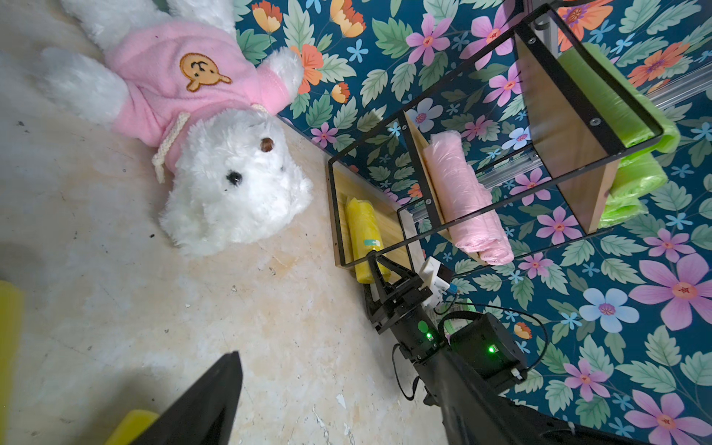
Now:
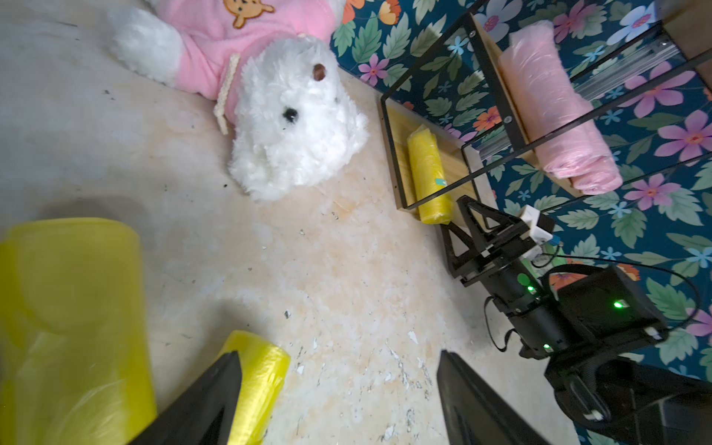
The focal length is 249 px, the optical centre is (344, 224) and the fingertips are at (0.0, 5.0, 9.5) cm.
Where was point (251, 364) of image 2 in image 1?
out of view
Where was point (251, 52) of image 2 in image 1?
[201, 114]
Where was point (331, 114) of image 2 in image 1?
[275, 181]
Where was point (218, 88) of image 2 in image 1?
[161, 139]
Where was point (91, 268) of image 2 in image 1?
out of view
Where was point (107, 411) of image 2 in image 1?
out of view
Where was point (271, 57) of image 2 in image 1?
[221, 124]
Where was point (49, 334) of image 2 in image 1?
out of view
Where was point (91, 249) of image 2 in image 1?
out of view
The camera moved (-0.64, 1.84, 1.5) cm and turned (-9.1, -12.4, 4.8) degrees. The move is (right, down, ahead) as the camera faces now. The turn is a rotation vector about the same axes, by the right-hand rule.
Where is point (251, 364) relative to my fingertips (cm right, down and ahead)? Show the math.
In image 1: out of view, so can't triangulate
Depth by eye ≈ 16.2 cm
Right of the camera ≈ -6.0 cm
Down from the camera ≈ 8.5 cm
From the fingertips = (right, down, depth) - fingertips = (-6.0, 8.5, 16.2) - (0.0, 5.0, 9.5) = (-6.0, 3.5, 6.7) cm
If I closed now, would that point be between the fingertips? no
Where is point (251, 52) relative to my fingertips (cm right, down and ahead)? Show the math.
In image 1: (201, 114)
Lens distortion: small, but non-square pixels can throw off triangulation
Depth by eye ≈ 20.8 cm
Right of the camera ≈ -7.8 cm
Down from the camera ≈ -13.5 cm
From the fingertips = (right, down, depth) - fingertips = (-7.8, -13.5, 20.8) - (0.0, 5.0, 9.5) = (-7.8, -18.5, 11.3) cm
If I closed now, would that point be between the fingertips? no
